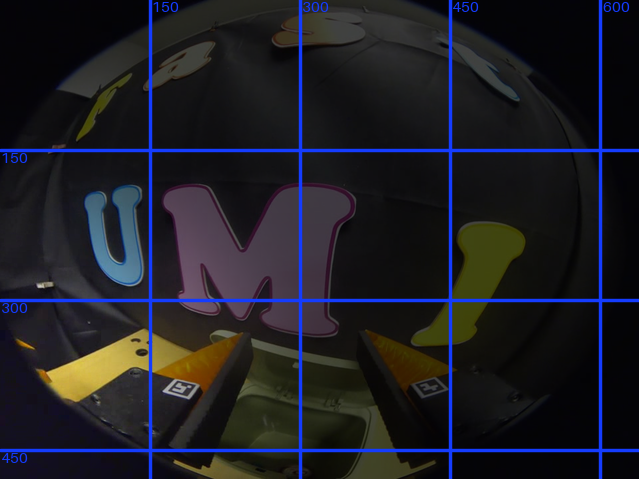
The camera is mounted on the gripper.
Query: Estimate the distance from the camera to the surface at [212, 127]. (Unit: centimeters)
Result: 28.7 cm
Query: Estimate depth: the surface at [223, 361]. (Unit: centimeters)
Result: 9.0 cm
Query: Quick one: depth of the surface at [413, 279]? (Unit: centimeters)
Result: 30.7 cm
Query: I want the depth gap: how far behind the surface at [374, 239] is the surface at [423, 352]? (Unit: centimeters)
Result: 5.4 cm
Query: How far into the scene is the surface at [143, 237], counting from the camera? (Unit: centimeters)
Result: 35.5 cm
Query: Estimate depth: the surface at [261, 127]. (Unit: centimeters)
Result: 28.0 cm
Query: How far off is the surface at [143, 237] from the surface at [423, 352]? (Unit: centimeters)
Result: 66.9 cm
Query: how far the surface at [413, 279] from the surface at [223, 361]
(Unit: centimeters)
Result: 29.6 cm
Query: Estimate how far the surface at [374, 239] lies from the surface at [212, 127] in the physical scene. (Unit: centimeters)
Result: 34.0 cm
